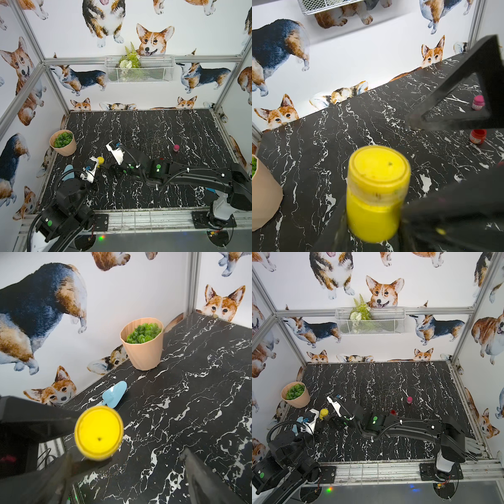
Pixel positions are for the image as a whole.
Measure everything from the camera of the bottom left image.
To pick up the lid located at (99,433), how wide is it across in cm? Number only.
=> 3.1
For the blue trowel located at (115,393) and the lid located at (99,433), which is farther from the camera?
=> blue trowel
